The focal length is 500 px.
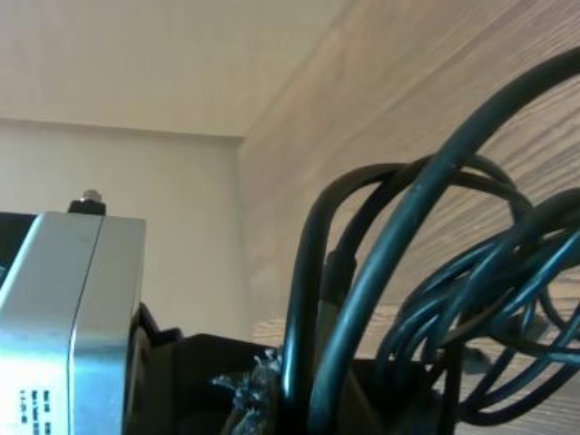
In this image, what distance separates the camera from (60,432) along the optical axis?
109 millimetres

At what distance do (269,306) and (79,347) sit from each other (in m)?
0.847

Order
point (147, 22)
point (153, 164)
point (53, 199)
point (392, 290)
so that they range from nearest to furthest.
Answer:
point (392, 290)
point (147, 22)
point (53, 199)
point (153, 164)

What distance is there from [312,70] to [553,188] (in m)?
0.454

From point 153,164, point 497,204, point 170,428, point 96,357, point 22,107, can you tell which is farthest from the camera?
point 153,164

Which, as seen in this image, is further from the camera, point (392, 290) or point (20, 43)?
point (20, 43)

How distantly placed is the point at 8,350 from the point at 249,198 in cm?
93.3

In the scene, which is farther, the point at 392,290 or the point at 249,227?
the point at 249,227

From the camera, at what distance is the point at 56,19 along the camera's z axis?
2.042ft

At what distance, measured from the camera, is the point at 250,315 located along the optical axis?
1.038 metres

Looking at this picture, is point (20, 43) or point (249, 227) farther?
point (249, 227)

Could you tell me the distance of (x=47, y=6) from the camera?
598 mm

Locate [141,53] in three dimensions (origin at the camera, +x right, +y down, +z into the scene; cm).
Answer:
(-20.7, -23.1, 70.8)

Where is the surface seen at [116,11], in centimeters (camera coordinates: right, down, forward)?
(-20.9, -25.0, 61.2)

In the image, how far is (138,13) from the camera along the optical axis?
24.32 inches

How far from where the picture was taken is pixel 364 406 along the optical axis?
7.4cm

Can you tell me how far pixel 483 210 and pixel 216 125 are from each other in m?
0.663

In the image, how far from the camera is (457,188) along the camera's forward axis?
17.61 inches

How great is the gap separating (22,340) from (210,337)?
0.074 m

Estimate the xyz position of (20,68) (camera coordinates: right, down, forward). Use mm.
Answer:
(-380, -212, 725)

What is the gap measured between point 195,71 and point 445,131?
1.471ft

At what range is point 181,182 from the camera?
1053mm

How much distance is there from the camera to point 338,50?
65.0cm
